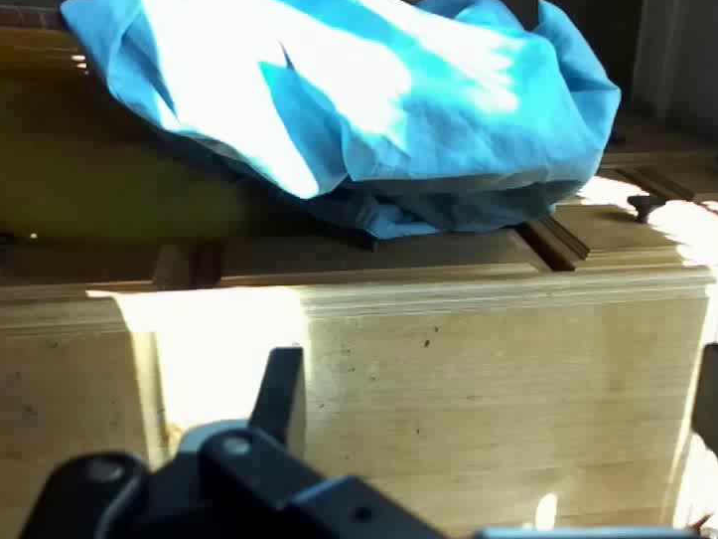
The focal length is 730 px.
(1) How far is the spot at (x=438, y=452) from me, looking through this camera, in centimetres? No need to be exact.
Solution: 52
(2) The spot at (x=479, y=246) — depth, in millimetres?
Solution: 549
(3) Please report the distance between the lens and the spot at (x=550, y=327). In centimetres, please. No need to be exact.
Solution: 49
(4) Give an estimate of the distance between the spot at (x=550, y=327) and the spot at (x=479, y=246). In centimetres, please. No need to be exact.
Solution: 9
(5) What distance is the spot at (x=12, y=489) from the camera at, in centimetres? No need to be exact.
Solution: 48
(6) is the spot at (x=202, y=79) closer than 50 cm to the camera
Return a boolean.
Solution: true
